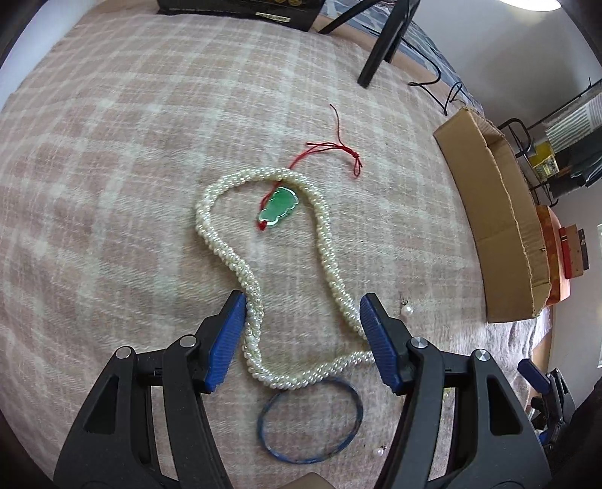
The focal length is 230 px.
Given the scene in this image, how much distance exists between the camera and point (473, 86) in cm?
112.6

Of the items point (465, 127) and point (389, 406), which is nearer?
point (389, 406)

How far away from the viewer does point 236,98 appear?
0.496ft

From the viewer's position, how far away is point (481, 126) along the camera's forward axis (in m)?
0.230

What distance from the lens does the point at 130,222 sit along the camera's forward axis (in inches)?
4.10

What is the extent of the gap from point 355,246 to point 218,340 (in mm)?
105

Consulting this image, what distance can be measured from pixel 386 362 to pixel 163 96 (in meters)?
0.216

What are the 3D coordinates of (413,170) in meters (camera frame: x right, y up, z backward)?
(0.108, 0.065, -0.199)

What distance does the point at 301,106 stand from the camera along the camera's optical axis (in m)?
0.172

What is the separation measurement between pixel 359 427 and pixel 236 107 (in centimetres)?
24.8

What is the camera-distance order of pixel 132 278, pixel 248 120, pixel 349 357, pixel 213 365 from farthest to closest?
pixel 248 120, pixel 349 357, pixel 132 278, pixel 213 365

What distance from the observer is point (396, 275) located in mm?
157

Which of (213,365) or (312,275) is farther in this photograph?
(312,275)

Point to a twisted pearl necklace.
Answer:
[331,260]

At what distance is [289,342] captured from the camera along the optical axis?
0.394 ft

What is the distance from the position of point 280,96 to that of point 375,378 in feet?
0.741

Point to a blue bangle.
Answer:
[310, 421]

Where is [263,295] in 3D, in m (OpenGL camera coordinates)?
(-0.021, -0.032, -0.123)

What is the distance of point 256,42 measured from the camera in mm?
184
